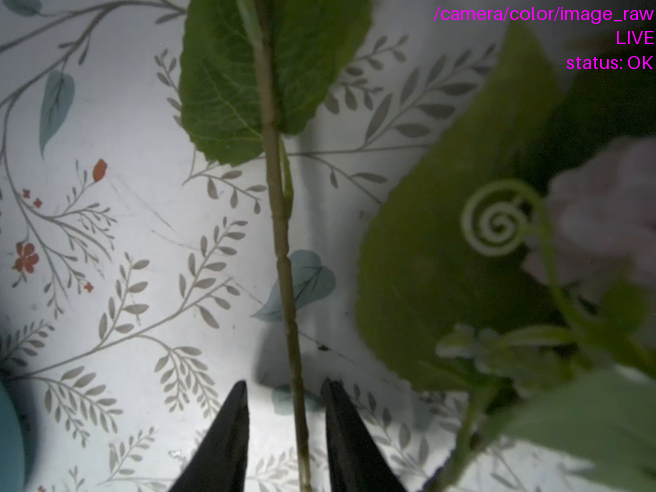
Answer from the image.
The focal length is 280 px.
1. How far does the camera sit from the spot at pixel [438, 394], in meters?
About 0.099 m
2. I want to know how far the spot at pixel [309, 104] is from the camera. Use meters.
About 0.085 m
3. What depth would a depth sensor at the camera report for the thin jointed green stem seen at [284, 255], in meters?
About 0.093 m
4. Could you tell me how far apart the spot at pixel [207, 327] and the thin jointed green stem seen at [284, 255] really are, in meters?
About 0.041 m
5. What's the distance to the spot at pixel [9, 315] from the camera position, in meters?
About 0.103 m
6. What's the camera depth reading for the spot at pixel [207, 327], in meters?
About 0.100 m
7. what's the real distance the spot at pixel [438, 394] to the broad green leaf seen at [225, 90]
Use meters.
About 0.117 m
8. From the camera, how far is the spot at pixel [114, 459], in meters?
About 0.106 m
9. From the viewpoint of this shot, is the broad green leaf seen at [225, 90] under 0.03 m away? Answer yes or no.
No
